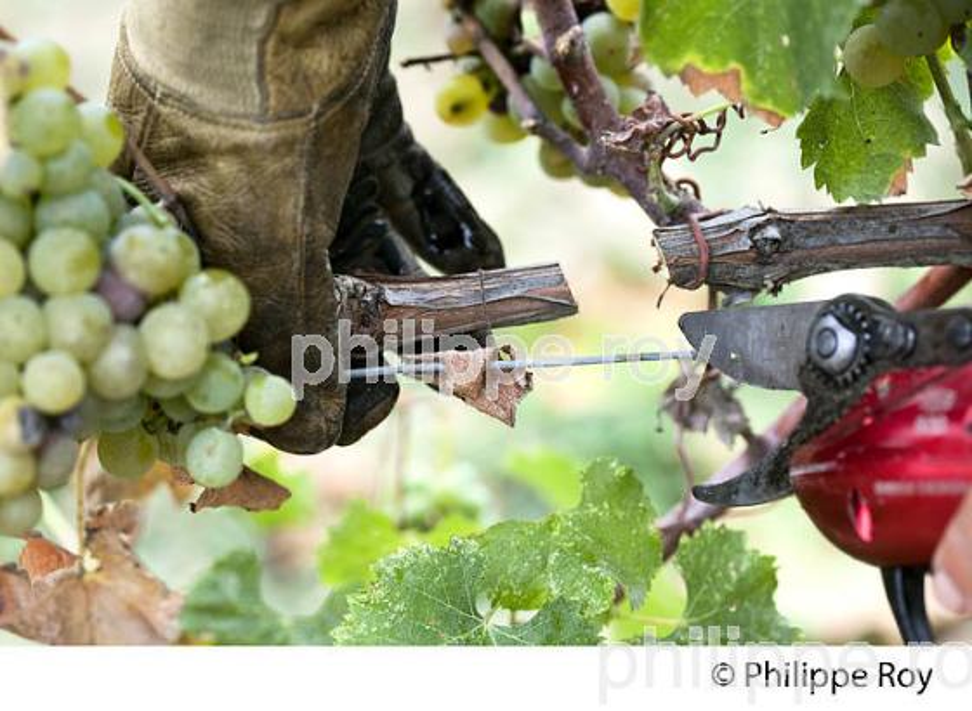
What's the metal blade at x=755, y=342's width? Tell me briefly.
The width of the metal blade at x=755, y=342 is 21 millimetres.

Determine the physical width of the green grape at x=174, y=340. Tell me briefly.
Edge to edge, the green grape at x=174, y=340 spans 18 millimetres.

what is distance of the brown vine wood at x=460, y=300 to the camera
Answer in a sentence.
The camera sees the brown vine wood at x=460, y=300 at a depth of 601 millimetres.

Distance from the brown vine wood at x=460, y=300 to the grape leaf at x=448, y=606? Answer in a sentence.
The grape leaf at x=448, y=606 and the brown vine wood at x=460, y=300 sit about 104 millimetres from each other.

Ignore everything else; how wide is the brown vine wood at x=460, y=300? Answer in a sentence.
A gripper closing on the brown vine wood at x=460, y=300 needs an opening of about 17 millimetres.

